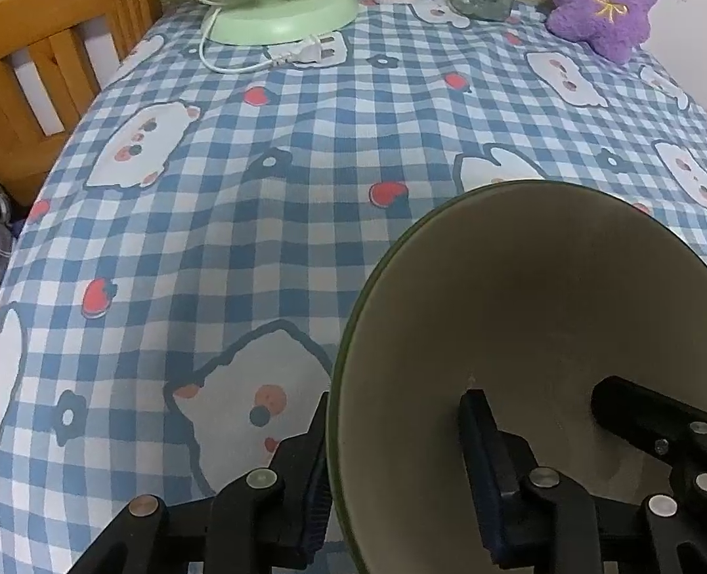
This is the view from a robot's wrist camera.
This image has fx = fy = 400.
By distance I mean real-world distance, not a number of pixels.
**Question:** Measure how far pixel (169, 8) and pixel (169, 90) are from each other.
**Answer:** Roughly 0.262 metres

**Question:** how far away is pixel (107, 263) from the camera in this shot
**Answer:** Roughly 0.206 metres

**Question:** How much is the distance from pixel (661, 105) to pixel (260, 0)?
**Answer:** Roughly 0.461 metres

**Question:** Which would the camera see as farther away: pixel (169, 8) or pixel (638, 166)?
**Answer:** Pixel (169, 8)

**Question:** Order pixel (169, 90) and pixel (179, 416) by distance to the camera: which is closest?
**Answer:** Pixel (179, 416)

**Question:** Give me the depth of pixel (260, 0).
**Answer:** Roughly 0.341 metres

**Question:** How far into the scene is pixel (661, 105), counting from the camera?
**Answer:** Roughly 0.329 metres

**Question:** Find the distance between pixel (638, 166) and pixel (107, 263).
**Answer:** Roughly 0.398 metres

